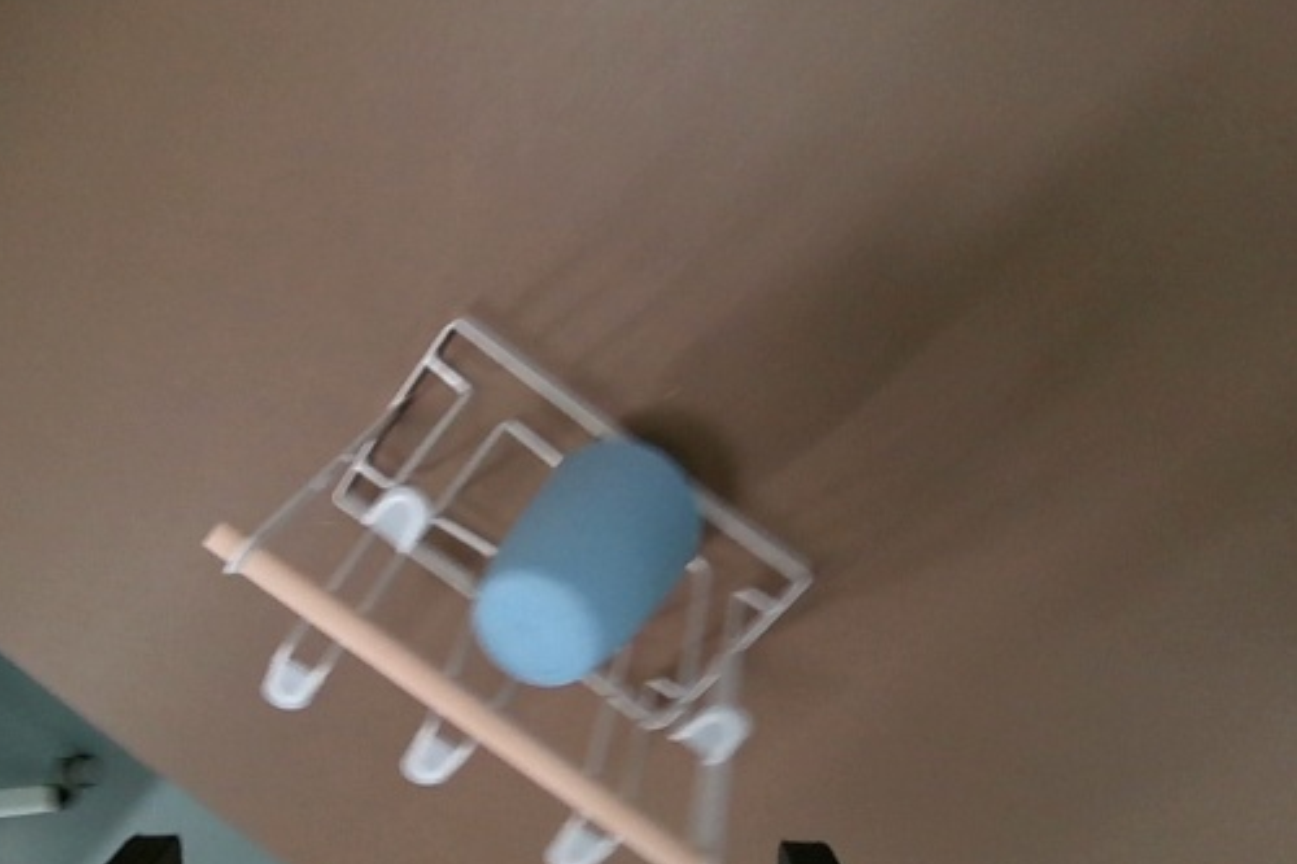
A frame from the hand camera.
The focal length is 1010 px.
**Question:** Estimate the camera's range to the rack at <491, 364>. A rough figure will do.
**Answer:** Close to 52cm.

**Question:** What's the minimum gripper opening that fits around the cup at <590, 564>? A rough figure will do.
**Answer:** Looks like 7cm.

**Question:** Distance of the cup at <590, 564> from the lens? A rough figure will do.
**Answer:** The camera is 38cm from the cup at <590, 564>.

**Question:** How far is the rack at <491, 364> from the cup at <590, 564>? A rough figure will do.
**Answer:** 17cm or so.

